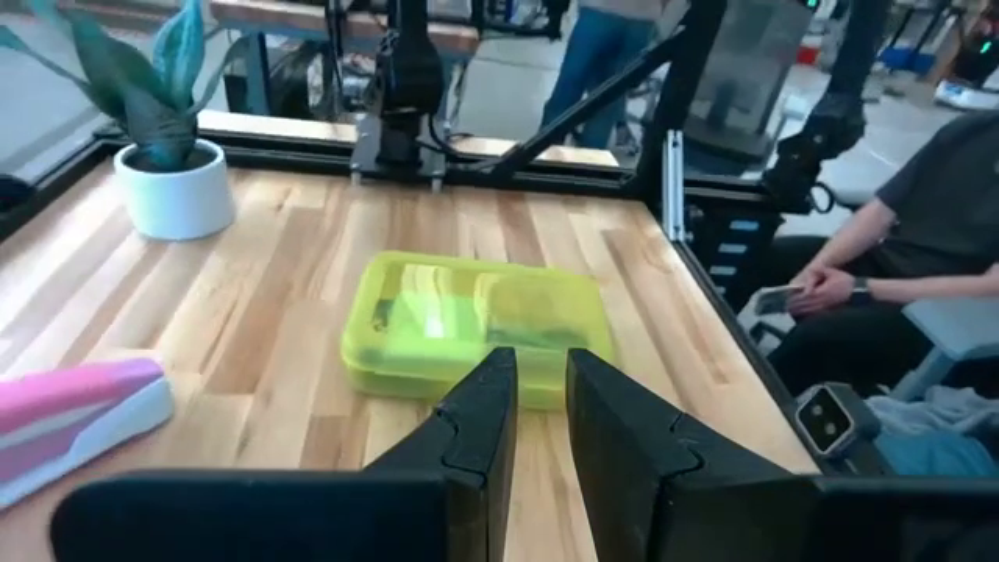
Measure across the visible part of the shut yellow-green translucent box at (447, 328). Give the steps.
Actual size: about 22.0 cm
Endpoints: (347, 319), (613, 344)
Size in pixels = sqrt((613 - 347)^2 + (344 - 319)^2) = 267 px
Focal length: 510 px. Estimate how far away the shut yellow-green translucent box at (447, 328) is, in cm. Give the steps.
Depth = focal length * actual size / size in pixels = 510 * 22.0 / 267 = 42.0 cm
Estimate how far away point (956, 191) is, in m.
1.107
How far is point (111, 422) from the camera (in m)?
0.318
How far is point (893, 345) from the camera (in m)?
1.138
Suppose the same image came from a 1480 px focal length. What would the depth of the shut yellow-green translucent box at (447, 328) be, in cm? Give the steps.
Depth = focal length * actual size / size in pixels = 1480 * 22.0 / 267 = 121.9 cm
